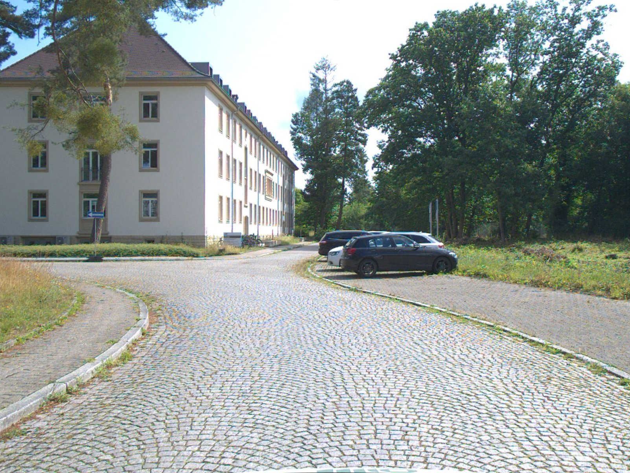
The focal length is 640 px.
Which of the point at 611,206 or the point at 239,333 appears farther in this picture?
the point at 611,206

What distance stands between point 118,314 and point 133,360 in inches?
152

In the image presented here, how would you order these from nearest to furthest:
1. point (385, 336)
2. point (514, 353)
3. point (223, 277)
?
point (514, 353), point (385, 336), point (223, 277)

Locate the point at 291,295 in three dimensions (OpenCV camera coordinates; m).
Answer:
(-0.57, 1.35, 15.29)

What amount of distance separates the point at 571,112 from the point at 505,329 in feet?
195

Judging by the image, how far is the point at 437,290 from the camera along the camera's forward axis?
1733 centimetres

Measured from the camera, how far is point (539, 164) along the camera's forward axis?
219 feet

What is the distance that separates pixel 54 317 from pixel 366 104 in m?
64.7

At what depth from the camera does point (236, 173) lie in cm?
5923

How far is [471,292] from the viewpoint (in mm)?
16455

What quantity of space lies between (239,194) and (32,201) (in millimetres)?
18759

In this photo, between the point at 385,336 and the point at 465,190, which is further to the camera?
the point at 465,190

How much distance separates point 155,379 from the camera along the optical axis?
6.81m

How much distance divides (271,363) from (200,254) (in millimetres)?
32311

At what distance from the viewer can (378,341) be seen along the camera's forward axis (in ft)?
29.2

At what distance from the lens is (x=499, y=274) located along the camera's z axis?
20.6m

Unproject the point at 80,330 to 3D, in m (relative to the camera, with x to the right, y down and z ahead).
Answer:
(-3.50, 1.34, 9.61)

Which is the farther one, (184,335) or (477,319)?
(477,319)

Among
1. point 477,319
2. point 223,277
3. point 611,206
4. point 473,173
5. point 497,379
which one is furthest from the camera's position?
point 611,206

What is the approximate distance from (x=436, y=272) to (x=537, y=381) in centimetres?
1645

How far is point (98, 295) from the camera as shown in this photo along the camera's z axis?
15.1 metres

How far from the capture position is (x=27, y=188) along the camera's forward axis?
48.0 metres

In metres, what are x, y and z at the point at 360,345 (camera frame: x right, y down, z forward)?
(0.62, 1.40, 8.59)
